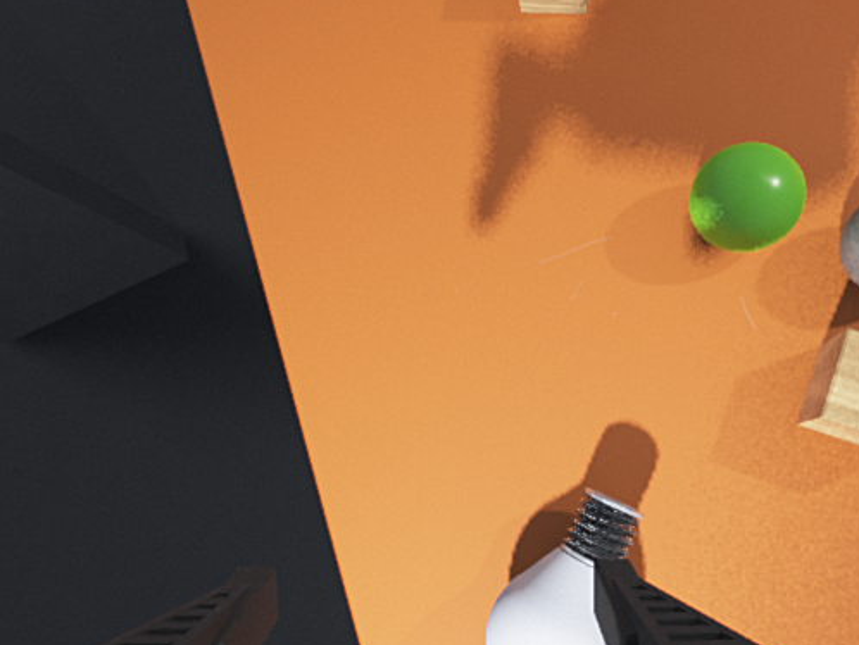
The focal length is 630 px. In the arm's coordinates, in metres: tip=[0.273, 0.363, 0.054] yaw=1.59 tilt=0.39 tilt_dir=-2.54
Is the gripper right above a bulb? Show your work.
Bulb: at (558, 611)
Spot straight below the gripper: (525, 534)
Gap right in the picture ≈ 0.018 m
Gap up in the picture ≈ -0.022 m
Picture right, in the arm's axes = (cos(yaw), sin(yaw)) = (cos(1.59), sin(1.59)) = (-0.019, 1.000)
Picture up, in the arm's axes = (-sin(yaw), cos(yaw)) = (-1.000, -0.019)
Move = gap right × picture right + gap up × picture up = 0.018 × (-0.019, 1.000) + (-0.022) × (-1.000, -0.019) = (0.022, 0.018) m
Goal = tip + move = (0.273, 0.363) + (0.022, 0.018) = (0.295, 0.381) m
Distance to move = √(0.022² + 0.018²) = 0.028 m
Lined up (within 0.02 m)? 0.028 ≥ 0.02, so no
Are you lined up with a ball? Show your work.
Ball: at (747, 197)
Spot straight below the gripper: (525, 534)
Gap right in the picture ≈ 0.100 m
Gap up in the picture ≈ 0.130 m
Picture right, in the arm's axes = (cos(yaw), sin(yaw)) = (cos(1.59), sin(1.59)) = (-0.019, 1.000)
Picture up, in the arm's axes = (-sin(yaw), cos(yaw)) = (-1.000, -0.019)
Move = gap right × picture right + gap up × picture up = 0.100 × (-0.019, 1.000) + 0.130 × (-1.000, -0.019) = (-0.132, 0.098) m
Goal = tip + move = (0.273, 0.363) + (-0.132, 0.098) = (0.141, 0.461) m
Distance to move = √((-0.132)² + 0.098²) = 0.164 m
Lined up (within 0.02 m)? 0.164 ≥ 0.02, so no
